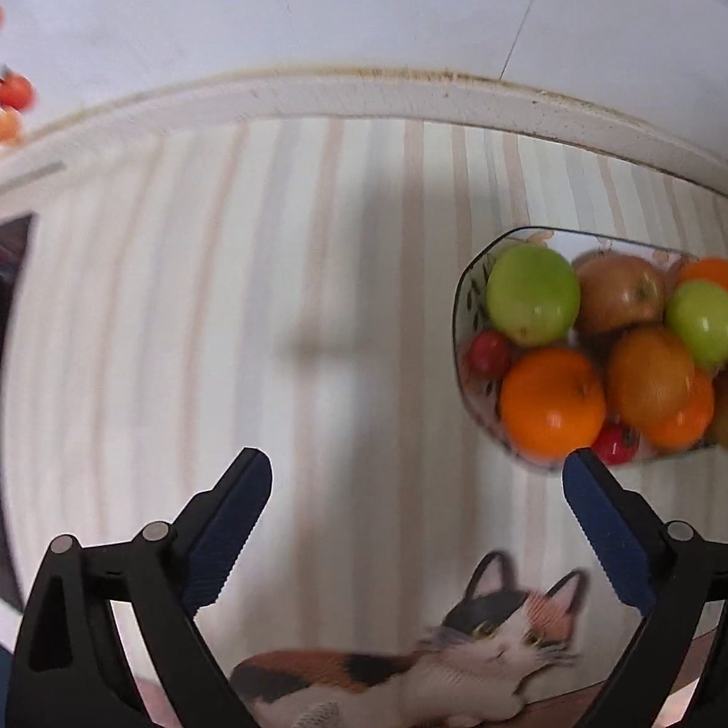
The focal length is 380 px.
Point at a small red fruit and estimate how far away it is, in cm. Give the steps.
Pixel: (490, 353)
Edges: (481, 376), (500, 333)
Size in pixels = √((500 − 481)² + (376 − 333)²) = 47 px
Actual size ≈ 2.6 cm
Depth = focal length × actual size / size in pixels = 380 × 2.6 / 47 = 21.0 cm
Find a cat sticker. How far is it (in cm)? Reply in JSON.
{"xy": [503, 633], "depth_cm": 20.3}
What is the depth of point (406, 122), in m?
0.28
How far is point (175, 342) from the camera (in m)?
0.22
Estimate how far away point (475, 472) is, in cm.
22.7
